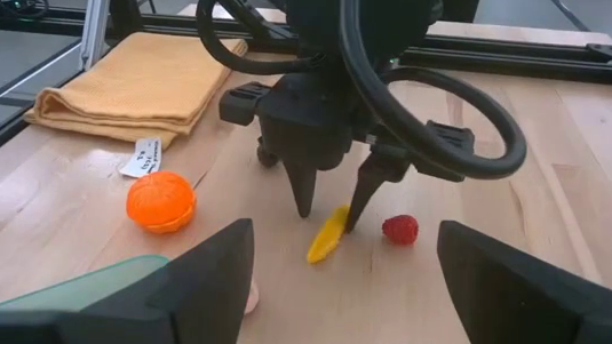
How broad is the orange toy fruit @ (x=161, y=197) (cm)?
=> 5.2
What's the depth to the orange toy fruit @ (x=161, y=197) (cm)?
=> 28.7
